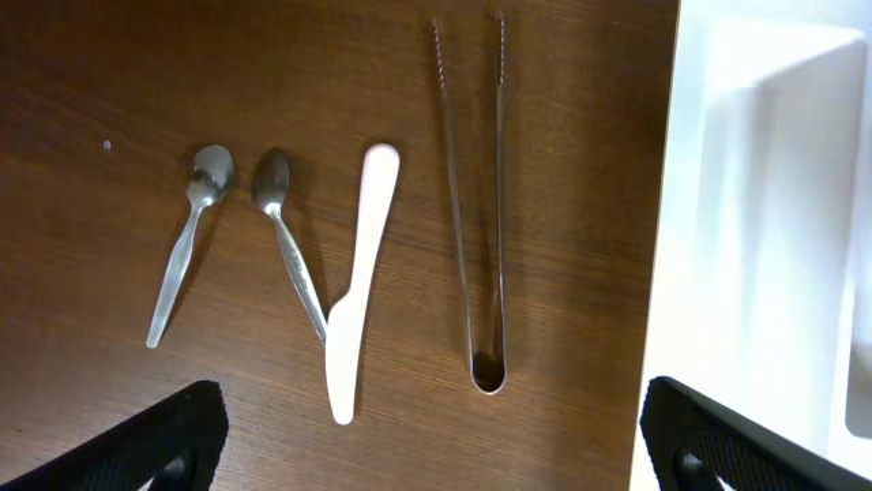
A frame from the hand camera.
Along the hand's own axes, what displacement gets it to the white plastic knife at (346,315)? 2.2 in left, 3.5 in down, 6.3 in forward
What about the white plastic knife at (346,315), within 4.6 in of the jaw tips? no
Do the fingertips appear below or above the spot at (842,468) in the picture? above
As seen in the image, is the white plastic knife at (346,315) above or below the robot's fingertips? above
